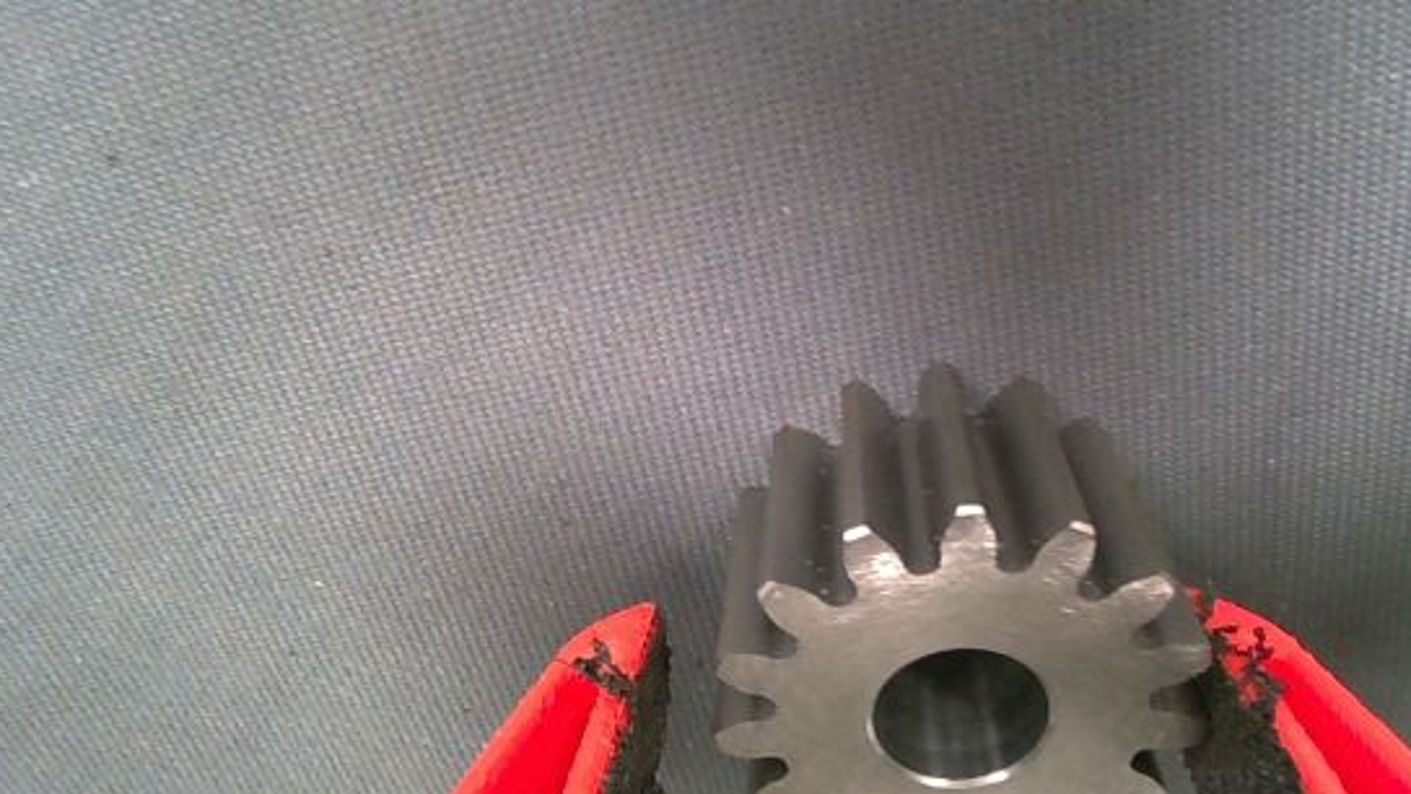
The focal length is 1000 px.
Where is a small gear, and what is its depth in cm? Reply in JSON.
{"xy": [953, 683], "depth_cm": 9.1}
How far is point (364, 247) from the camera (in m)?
0.09
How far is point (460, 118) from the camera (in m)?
0.09
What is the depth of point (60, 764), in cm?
12.0
